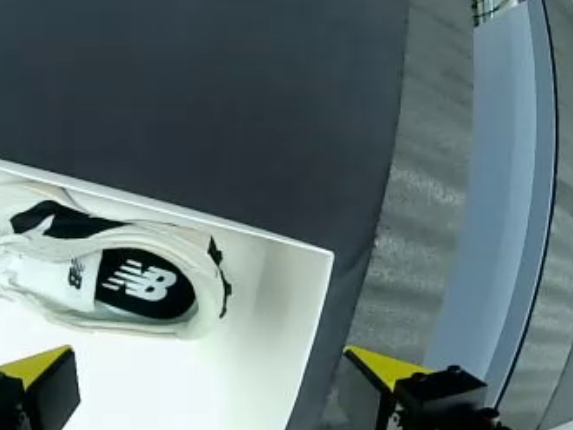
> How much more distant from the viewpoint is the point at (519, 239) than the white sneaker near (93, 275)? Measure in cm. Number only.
35.1
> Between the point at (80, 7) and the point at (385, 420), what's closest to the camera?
point at (385, 420)
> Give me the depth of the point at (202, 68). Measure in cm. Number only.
34.2
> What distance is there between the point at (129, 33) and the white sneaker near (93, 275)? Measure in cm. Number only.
24.8
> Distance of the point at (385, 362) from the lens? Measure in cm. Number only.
10.4
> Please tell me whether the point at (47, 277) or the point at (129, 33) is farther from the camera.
point at (129, 33)
